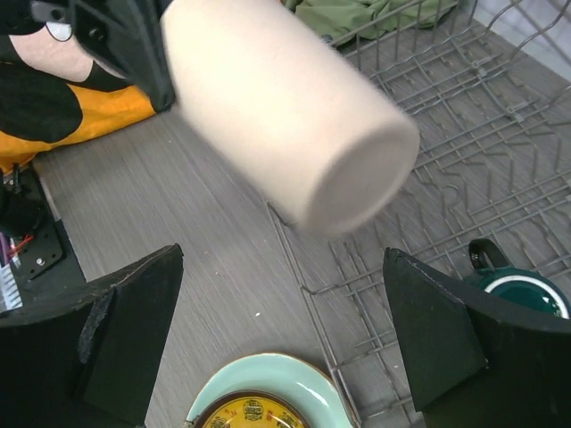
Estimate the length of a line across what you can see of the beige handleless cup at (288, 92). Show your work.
Real size ≈ 6.8 cm
Opposite edges: (227, 159), (329, 48)
Size in the image = sqrt((329 - 227)^2 + (159 - 48)^2) = 151 px
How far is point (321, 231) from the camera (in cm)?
15.0
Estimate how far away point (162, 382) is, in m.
0.440
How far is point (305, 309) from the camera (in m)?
0.433
